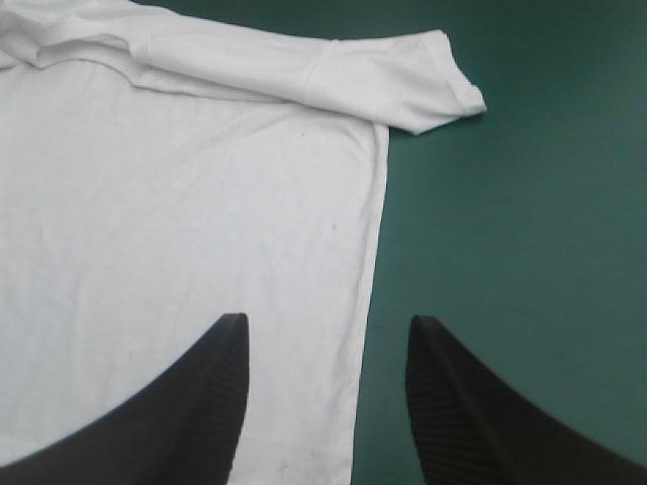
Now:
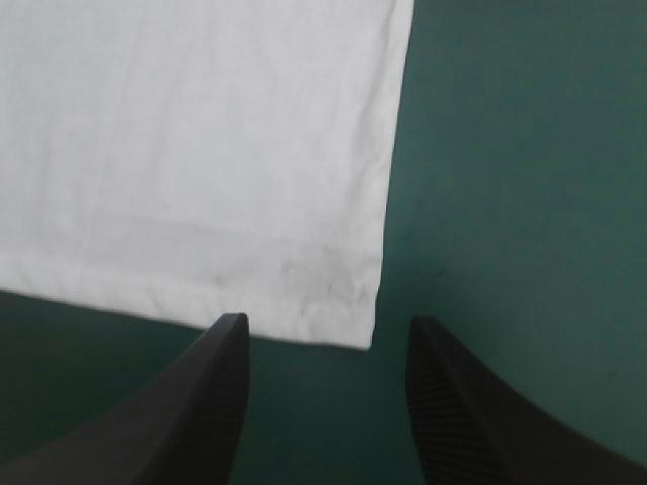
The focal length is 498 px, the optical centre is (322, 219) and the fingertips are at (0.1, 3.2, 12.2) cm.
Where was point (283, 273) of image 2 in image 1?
[280, 472]
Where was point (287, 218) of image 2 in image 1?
[284, 427]
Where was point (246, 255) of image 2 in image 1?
[253, 456]
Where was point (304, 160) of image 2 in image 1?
[299, 381]
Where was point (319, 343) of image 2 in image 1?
out of view
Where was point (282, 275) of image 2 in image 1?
[279, 473]
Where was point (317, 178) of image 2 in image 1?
[308, 396]
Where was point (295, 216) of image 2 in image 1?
[291, 426]
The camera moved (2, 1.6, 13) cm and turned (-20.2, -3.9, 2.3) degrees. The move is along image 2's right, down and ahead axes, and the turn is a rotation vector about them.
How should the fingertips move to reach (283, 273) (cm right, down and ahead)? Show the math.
Match in image 1: (280, 472)
Lens distortion: small
Without the rotation = (280, 472) rotated by (20.2, 3.9, -2.3) degrees = (323, 278)
Shift in x = 323 - 283 = 40 px
Pixels from centre = 323 - 322 = 1 px
Depth = (focal length * move right - pixels from centre * move ahead) / shift = (498 * 2 - 1 * 13) / 40 = (996 - 13) / 40 = 983 / 40 = 24.6 cm
Right of the camera = (x - centre x) * depth / focal length = (283 - 322) * 24.6 / 498 = -1.9 cm
Down from the camera = (y - centre y) * depth / focal length = (273 - 219) * 24.6 / 498 = 2.7 cm
Offset = (right, down, depth) - fingertips = (-1.9, 2.7, 24.6) - (0.1, 3.2, 12.2) = (-2.0, -0.5, 12.4) cm
Between the fingers? no
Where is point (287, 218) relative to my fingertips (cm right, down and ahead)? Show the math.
Match in image 1: (284, 427)
Lens distortion: small
Without the rotation = (284, 427) rotated by (20.2, 3.9, -2.3) degrees = (324, 241)
Shift in x = 324 - 287 = 37 px
Pixels from centre = 324 - 322 = 2 px
Depth = (focal length * move right - pixels from centre * move ahead) / shift = (498 * 2 - 2 * 13) / 37 = (996 - 26) / 37 = 970 / 37 = 26.2 cm
Right of the camera = (x - centre x) * depth / focal length = (287 - 322) * 26.2 / 498 = -1.8 cm
Down from the camera = (y - centre y) * depth / focal length = (218 - 219) * 26.2 / 498 = -0.1 cm
Offset = (right, down, depth) - fingertips = (-1.8, -0.1, 26.2) - (0.1, 3.2, 12.2) = (-1.9, -3.3, 14.0) cm
Between the fingers? no
